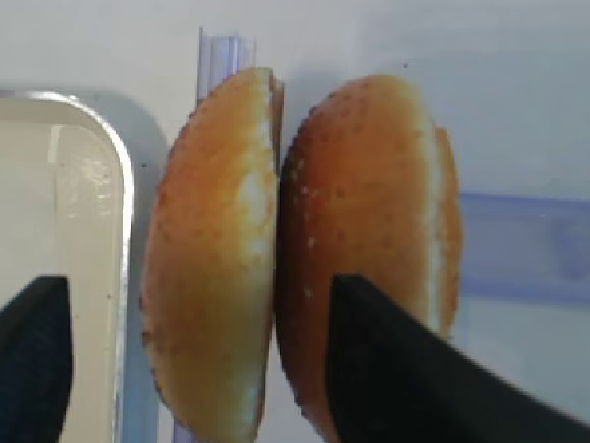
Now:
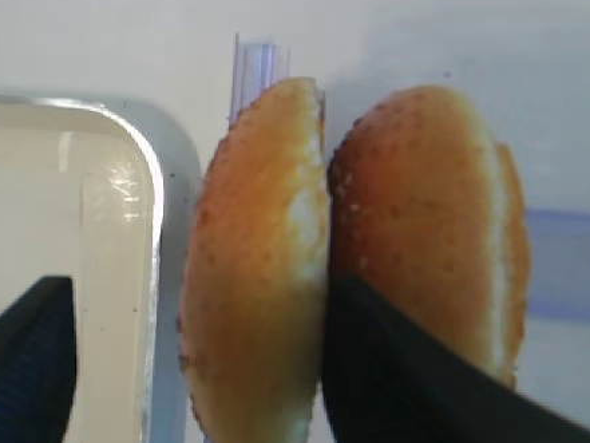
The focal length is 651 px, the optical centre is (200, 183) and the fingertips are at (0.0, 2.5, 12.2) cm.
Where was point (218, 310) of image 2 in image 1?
[174, 286]
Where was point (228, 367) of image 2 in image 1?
[182, 339]
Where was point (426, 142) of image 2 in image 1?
[369, 127]
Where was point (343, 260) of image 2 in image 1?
[293, 240]
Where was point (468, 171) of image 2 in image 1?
[407, 154]
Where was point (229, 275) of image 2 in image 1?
[183, 252]
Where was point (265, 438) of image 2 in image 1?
[219, 406]
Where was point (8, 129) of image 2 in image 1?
out of view
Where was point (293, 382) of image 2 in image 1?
[243, 350]
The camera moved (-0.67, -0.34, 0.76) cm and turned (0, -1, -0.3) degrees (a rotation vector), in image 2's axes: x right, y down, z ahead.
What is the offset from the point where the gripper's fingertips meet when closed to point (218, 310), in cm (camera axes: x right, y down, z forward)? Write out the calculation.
Same point in image 1: (174, 286)
Lens distortion: small
Corrected for the turn = (174, 286) rotated by (0, 1, 0.3) degrees = (185, 286)
Parallax in x = 185 − 218 = -33 px
Pixels from centre = 185 − 200 = -15 px
Depth = (focal length × move right − pixels from centre × move ahead) ÷ parallax = (651 × (-0.67) − (-15) × 0.76) ÷ (-33) = (-436.17 − (-11.4)) ÷ (-33) = -424.77 ÷ (-33) = 12.9 cm
Right of the camera = (x − centre x) × depth ÷ focal length = (218 − 200) × 12.9 ÷ 651 = 0.4 cm
Down from the camera = (y − centre y) × depth ÷ focal length = (310 − 183) × 12.9 ÷ 651 = 2.5 cm
From the fingertips = (right, down, depth) − fingertips = (0.4, 2.5, 12.9) − (0.0, 2.5, 12.2) = (0.4, 0.0, 0.7) cm
Between the fingers? maybe
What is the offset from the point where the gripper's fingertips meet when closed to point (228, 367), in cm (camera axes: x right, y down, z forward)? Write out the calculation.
Same point in image 1: (182, 339)
Lens distortion: small
Corrected for the turn = (182, 339) rotated by (0, 1, 0.3) degrees = (193, 339)
Parallax in x = 193 − 228 = -35 px
Pixels from centre = 193 − 200 = -7 px
Depth = (focal length × move right − pixels from centre × move ahead) ÷ parallax = (651 × (-0.67) − (-7) × 0.76) ÷ (-35) = (-436.17 − (-5.32)) ÷ (-35) = -430.85 ÷ (-35) = 12.3 cm
Right of the camera = (x − centre x) × depth ÷ focal length = (228 − 200) × 12.3 ÷ 651 = 0.5 cm
Down from the camera = (y − centre y) × depth ÷ focal length = (367 − 183) × 12.3 ÷ 651 = 3.5 cm
From the fingertips = (right, down, depth) − fingertips = (0.5, 3.5, 12.3) − (0.0, 2.5, 12.2) = (0.5, 1.0, 0.1) cm
Between the fingers? yes
